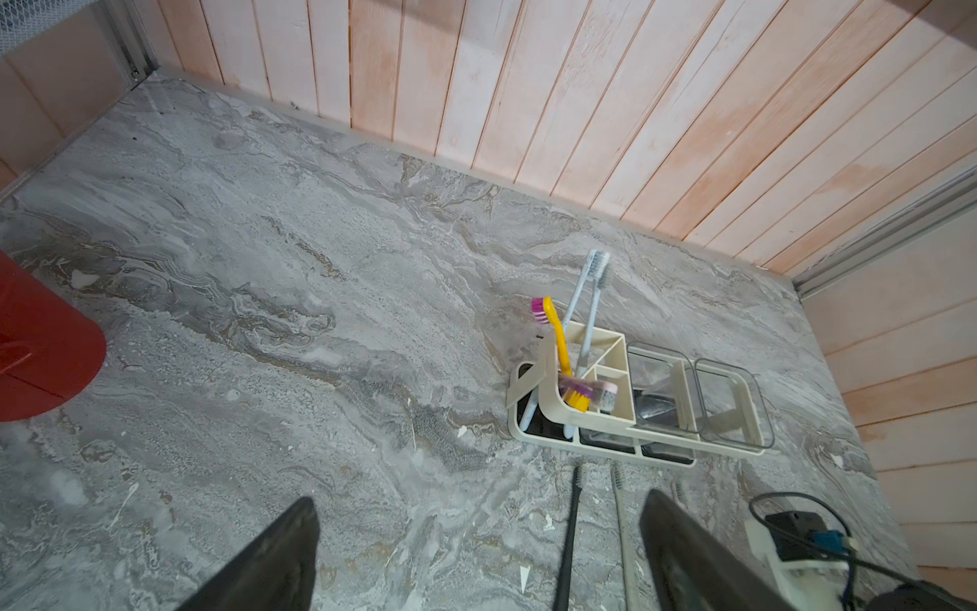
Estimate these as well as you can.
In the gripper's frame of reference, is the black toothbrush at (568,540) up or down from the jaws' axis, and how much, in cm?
down by 24.3 centimetres
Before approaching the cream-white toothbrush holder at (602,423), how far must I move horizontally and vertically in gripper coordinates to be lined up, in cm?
right by 10.4 centimetres, down by 12.2 centimetres
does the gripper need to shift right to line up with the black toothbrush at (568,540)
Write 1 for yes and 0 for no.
1
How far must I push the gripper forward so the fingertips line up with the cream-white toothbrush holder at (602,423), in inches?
6.2 inches
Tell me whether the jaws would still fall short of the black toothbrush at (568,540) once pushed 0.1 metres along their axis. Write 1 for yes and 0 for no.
1
